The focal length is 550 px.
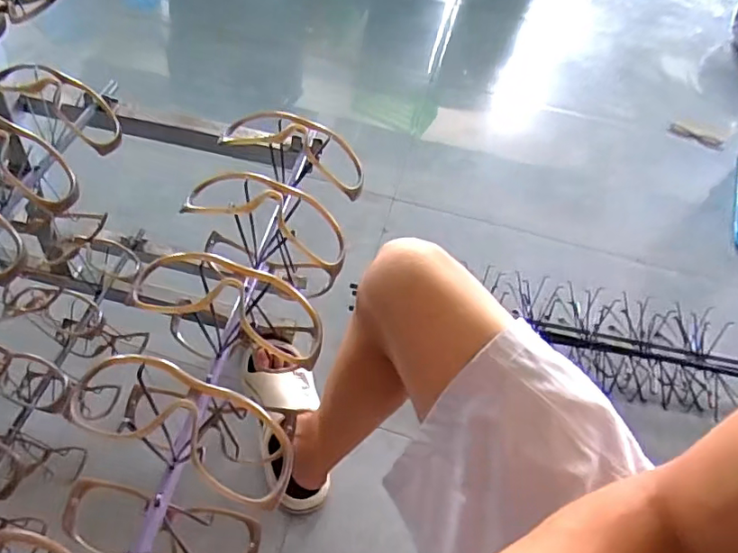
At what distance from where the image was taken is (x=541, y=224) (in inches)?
50.42

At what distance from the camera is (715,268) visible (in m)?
1.313

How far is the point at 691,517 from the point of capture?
1.008 ft

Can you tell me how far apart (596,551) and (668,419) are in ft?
2.553

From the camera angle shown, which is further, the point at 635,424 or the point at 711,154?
the point at 711,154

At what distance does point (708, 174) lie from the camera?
163.4 cm

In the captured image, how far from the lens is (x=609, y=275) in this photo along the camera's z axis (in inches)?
50.14

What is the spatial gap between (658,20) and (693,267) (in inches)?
65.56

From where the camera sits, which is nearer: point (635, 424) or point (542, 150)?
point (635, 424)

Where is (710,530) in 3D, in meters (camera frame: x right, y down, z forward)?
(0.166, 0.126, 0.302)

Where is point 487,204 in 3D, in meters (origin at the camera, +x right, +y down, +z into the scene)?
(0.249, -0.157, 1.261)

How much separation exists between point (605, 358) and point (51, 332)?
2.907 feet

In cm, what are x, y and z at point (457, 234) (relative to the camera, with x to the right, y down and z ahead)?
(17.9, -8.9, 121.0)

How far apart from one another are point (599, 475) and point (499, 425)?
0.246 ft

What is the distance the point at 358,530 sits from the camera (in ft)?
2.566

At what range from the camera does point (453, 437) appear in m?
0.464

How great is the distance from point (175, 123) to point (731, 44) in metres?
2.321

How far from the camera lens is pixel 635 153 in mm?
1627

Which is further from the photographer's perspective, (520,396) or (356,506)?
(356,506)

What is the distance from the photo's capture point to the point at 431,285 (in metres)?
0.478

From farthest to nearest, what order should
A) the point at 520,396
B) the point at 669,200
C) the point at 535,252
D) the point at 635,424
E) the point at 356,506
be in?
the point at 669,200, the point at 535,252, the point at 635,424, the point at 356,506, the point at 520,396

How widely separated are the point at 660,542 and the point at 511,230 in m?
0.959

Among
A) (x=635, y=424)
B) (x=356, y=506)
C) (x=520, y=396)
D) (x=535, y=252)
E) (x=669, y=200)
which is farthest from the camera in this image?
(x=669, y=200)
